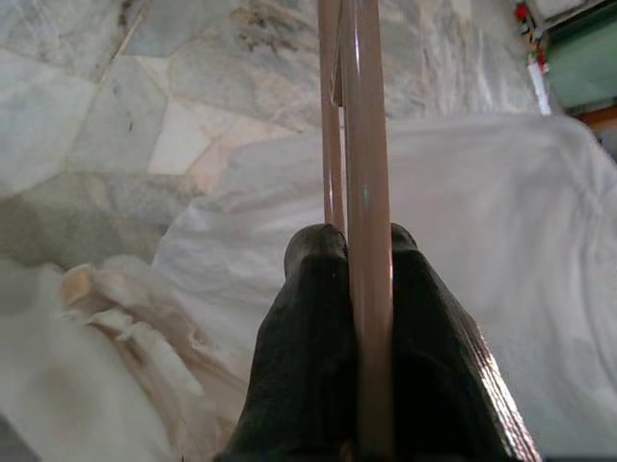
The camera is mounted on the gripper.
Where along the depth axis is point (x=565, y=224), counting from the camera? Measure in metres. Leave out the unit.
0.220

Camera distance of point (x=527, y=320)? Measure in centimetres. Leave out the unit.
24.3

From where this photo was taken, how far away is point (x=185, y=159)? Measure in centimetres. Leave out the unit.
83.8

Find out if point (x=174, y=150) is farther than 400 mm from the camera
Yep

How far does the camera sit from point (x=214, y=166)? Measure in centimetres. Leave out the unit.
87.2

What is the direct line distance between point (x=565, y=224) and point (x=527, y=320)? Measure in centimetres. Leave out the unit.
6.4

